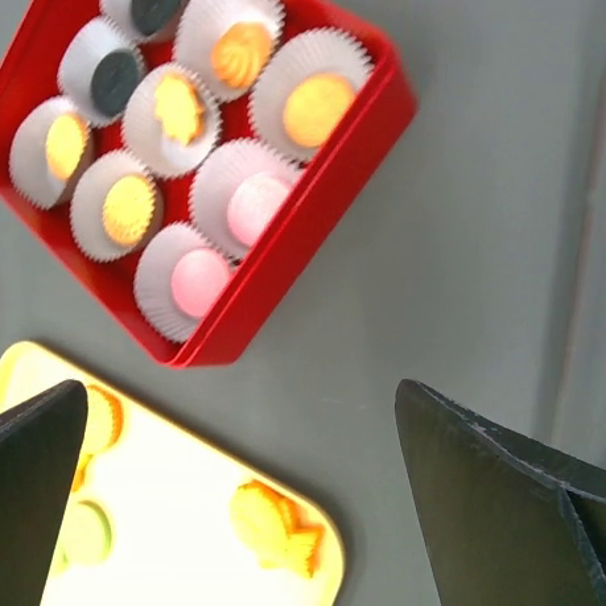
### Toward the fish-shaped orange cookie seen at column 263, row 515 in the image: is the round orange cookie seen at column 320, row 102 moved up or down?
down

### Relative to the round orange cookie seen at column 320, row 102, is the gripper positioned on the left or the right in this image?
left

